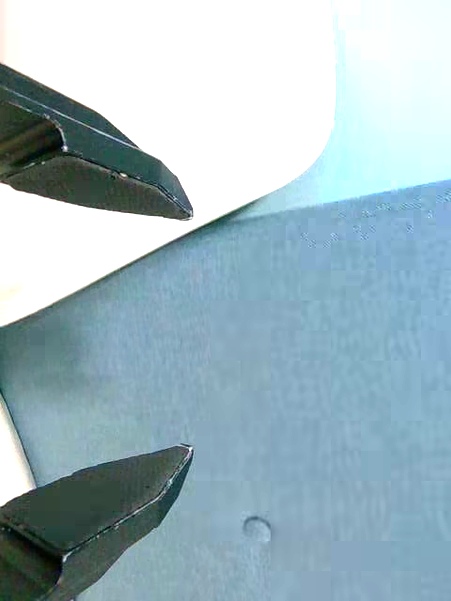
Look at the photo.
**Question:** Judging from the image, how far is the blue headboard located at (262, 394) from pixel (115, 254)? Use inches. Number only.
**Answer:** 4.6

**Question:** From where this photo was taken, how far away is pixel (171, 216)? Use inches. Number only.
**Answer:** 4.2

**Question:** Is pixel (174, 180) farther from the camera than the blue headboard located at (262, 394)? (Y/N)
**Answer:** N

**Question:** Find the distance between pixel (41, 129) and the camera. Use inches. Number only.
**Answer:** 2.6

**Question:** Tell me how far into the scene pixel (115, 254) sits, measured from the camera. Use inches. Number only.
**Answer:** 8.9

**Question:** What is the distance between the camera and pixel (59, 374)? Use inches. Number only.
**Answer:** 10.9

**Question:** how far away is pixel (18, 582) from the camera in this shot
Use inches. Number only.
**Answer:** 2.7

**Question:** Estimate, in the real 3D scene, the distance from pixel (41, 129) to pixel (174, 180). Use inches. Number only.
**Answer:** 1.4

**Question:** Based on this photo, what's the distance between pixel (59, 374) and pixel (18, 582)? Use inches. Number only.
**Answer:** 8.9

